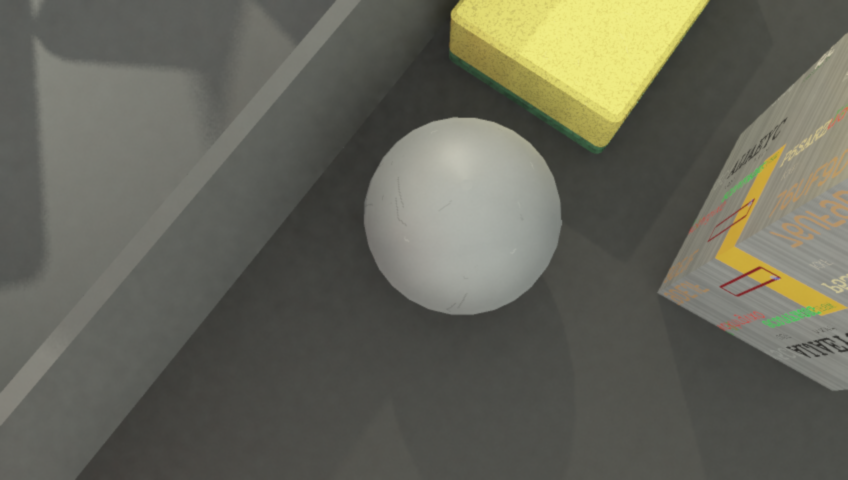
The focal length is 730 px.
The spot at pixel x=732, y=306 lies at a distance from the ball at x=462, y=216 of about 10.2 centimetres.
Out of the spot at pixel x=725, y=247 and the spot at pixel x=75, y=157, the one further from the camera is the spot at pixel x=75, y=157.
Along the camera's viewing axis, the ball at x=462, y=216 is 21.7 centimetres out.
